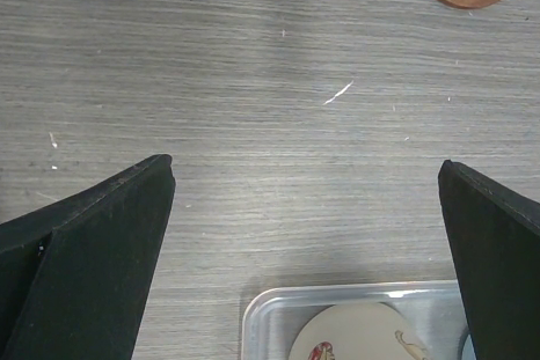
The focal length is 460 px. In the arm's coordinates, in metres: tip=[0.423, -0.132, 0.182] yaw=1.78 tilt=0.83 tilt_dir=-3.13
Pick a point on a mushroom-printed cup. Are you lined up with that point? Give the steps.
Mushroom-printed cup: pixel (358, 350)
Going straight down, the gripper lands at: (258, 121)
Gap right in the image ≈ 0.057 m
Gap up in the image ≈ -0.138 m
Image right, in the arm's axes = (cos(yaw), sin(yaw)) = (cos(1.78), sin(1.78)) = (-0.208, 0.978)
Image up, in the arm's axes = (-sin(yaw), cos(yaw)) = (-0.978, -0.208)
Move = gap right × image right + gap up × image up = 0.057 × (-0.208, 0.978) + (-0.138) × (-0.978, -0.208) = (0.123, 0.084) m
Target = tip + move = (0.423, -0.132) + (0.123, 0.084) = (0.546, -0.048) m
Distance to move = √(0.123² + 0.084²) = 0.149 m
Lined up (within 0.02 m)? 0.149 ≥ 0.02, so no
